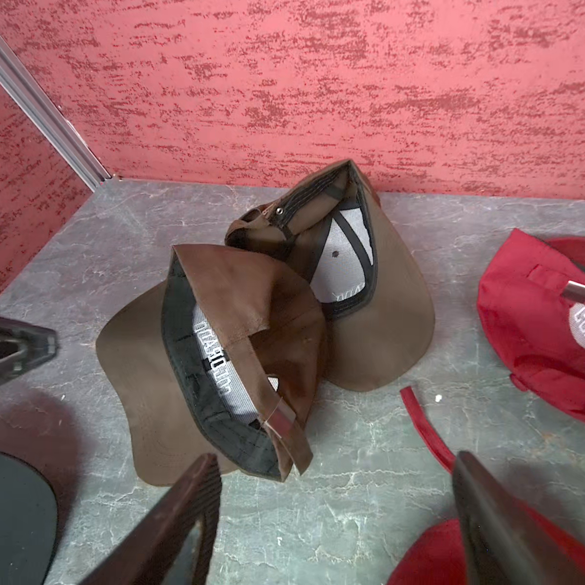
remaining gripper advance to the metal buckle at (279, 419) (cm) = 10.5
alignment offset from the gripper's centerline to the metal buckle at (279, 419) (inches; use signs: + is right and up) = -1.6, -3.7
